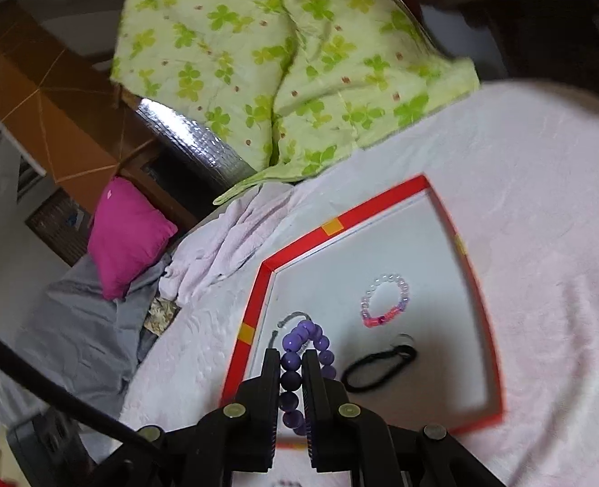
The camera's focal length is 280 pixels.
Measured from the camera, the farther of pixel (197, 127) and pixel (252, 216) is pixel (197, 127).
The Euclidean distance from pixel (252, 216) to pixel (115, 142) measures 75.5 cm.
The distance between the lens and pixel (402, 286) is 24.4 cm.
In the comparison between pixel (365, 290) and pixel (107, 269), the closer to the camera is pixel (365, 290).
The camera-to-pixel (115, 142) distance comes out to 87.0 cm.
